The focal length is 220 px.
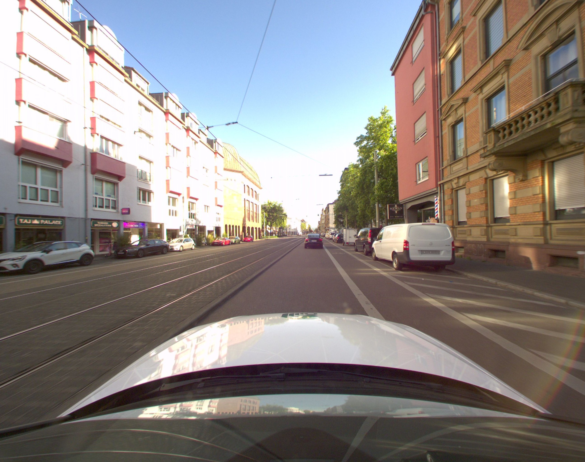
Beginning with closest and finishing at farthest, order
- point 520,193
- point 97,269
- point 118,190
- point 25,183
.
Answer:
1. point 520,193
2. point 97,269
3. point 25,183
4. point 118,190

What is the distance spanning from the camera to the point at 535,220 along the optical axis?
308 inches

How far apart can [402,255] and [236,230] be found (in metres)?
43.4

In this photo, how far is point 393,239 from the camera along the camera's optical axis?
30.2ft

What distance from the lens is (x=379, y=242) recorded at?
10993mm

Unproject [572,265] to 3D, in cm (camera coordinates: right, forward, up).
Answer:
(864, 685, -110)

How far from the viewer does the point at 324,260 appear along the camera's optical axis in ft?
41.2

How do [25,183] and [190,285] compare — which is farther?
[25,183]

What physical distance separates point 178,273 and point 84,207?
1401 centimetres

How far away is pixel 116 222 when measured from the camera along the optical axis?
22.0 metres

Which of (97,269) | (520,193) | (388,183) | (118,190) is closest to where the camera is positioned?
(520,193)

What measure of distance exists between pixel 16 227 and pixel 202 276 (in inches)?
535

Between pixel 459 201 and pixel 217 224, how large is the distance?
34.7 metres

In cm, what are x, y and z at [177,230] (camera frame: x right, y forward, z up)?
(-1502, 2749, -6)

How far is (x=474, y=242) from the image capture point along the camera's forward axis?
10.7m

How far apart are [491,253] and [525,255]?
1.71 m

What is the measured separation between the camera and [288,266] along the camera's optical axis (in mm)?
10190

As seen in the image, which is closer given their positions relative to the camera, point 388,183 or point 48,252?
point 48,252

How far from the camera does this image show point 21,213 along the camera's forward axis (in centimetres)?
1266

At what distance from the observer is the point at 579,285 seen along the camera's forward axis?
560 cm

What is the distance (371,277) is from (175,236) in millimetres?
31305

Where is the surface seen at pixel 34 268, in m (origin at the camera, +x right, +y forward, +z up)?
(-13.48, 11.27, -1.97)

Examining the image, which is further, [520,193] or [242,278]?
[520,193]
